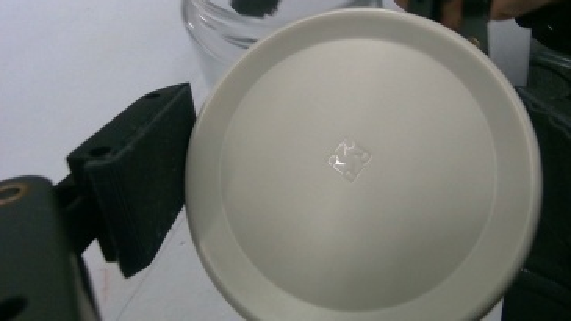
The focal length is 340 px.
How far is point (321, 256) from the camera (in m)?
0.074
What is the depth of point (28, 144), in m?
0.243
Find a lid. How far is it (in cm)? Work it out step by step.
Location: (363, 168)
Opposite edges: (188, 165), (538, 165)
Span in pixels = 538 - 188 = 350 px
True span: about 8.0 cm
Distance = focal length * true span / span in pixels = 340 * 8.0 / 350 = 7.8 cm
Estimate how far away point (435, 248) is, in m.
0.072
